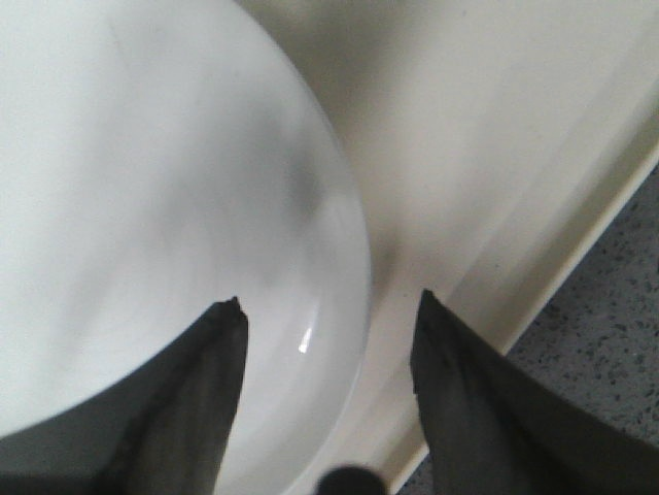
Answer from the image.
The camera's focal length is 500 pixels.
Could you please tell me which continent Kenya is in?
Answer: Kenya is in Africa.
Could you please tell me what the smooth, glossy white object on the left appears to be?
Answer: It appears to be a white dish, such as a plate or bowl.
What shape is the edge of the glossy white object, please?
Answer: Curved and rounded
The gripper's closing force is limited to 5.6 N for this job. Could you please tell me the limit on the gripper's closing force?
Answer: The gripper's closing force is limited to 5.6 N.
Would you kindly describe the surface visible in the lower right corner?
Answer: It is a dark grey, speckled surface.
Is the tray at (494, 155) out past 0.063 meters from the camera? Answer yes or no.
Answer: yes
Of the two, the plate at (155, 155) and point (479, 450), which is closest to the camera?
Answer: point (479, 450)
